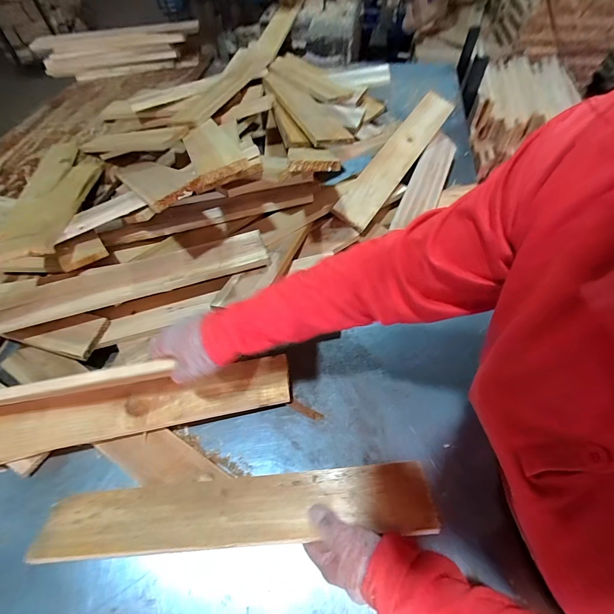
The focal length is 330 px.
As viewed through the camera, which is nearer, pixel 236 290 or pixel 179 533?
pixel 179 533

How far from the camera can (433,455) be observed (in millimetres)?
486

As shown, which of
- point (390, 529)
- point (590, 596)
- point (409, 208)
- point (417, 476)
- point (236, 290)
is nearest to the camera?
point (590, 596)

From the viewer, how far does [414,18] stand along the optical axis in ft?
6.770

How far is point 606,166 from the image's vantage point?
174 millimetres

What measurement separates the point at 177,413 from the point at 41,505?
0.228 m

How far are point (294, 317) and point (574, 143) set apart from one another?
0.273 meters

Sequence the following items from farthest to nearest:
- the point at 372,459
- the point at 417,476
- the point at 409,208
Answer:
1. the point at 409,208
2. the point at 372,459
3. the point at 417,476

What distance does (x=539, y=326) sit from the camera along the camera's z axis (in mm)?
217

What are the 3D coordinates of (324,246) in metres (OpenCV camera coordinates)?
(0.033, -0.118, 0.666)

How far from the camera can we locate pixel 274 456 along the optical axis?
494 millimetres

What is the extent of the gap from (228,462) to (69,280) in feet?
1.409

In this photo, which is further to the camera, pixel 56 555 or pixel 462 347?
pixel 462 347

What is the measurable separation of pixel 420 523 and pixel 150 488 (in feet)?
1.149

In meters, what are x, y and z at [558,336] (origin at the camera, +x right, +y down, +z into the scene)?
(0.153, 0.018, 0.206)

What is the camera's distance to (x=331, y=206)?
2.283ft

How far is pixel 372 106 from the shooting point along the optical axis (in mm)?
1026

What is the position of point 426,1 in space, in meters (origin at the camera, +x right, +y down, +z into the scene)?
(0.681, -1.746, 1.981)

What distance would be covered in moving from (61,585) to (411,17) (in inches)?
110.14

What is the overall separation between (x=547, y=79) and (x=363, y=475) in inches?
61.40

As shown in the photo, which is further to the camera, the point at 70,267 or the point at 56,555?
the point at 70,267

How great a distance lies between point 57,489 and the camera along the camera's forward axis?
47.0cm

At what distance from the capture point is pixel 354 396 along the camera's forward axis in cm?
54.6
